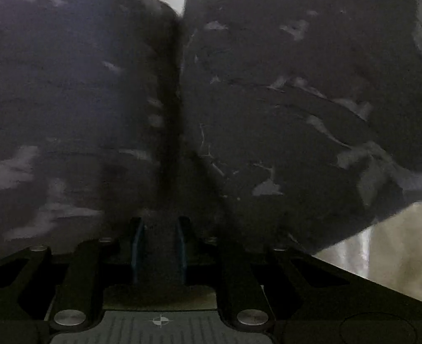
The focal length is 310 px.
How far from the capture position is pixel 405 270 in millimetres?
278

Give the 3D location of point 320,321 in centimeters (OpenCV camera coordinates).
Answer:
(2.6, 3.3, 6.1)

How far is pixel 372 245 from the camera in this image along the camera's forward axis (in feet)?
0.94

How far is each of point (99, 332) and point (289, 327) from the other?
4.1 cm

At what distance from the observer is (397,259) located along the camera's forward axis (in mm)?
289

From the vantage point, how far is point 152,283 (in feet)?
0.43

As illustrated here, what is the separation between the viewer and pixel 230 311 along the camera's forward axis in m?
0.07

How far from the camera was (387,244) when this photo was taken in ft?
0.98

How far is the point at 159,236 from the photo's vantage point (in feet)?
0.49

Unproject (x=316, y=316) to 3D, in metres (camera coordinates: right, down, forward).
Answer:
(0.025, 0.033, 0.063)

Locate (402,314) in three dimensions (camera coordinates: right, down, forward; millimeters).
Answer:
(48, 34, 58)

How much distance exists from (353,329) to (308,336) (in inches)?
0.43

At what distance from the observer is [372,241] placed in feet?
0.96

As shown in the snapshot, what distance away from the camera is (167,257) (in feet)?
0.46
